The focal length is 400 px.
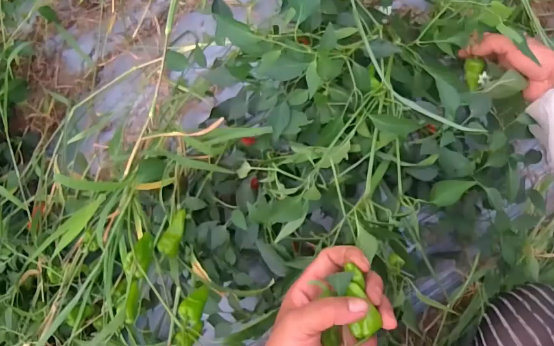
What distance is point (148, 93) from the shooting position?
2.135 ft

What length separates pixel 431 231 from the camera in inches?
20.54

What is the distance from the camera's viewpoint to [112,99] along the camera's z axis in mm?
673

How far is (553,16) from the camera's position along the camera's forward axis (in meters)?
0.547

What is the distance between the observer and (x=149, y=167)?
18.46 inches

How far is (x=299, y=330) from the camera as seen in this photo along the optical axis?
0.941 feet

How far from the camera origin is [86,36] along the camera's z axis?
2.271 ft

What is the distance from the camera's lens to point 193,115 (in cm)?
63.4
